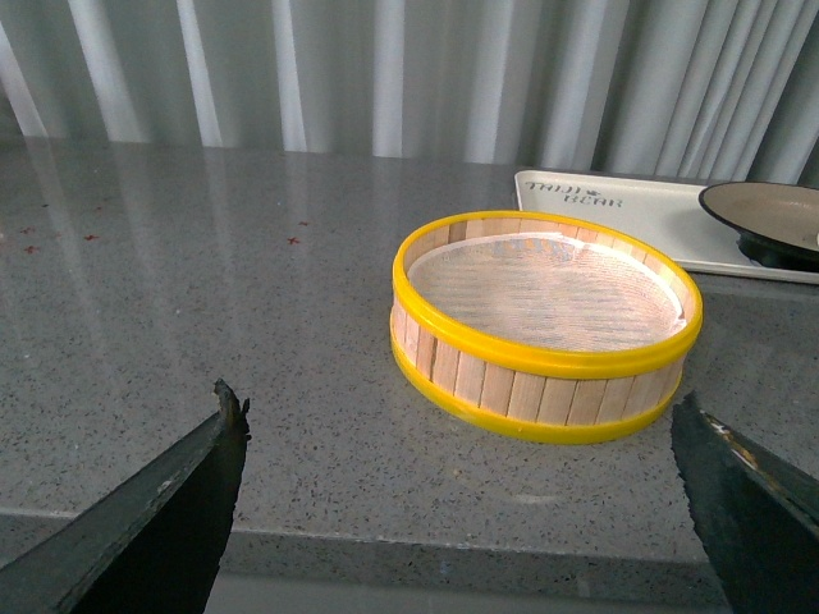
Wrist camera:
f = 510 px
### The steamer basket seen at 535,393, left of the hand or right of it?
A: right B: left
A

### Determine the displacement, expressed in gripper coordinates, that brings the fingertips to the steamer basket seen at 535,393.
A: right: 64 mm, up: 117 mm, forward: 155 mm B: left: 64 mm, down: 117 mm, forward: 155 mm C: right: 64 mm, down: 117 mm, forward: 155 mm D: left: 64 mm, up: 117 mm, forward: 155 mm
C

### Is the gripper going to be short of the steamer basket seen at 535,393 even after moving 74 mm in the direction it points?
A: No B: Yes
B

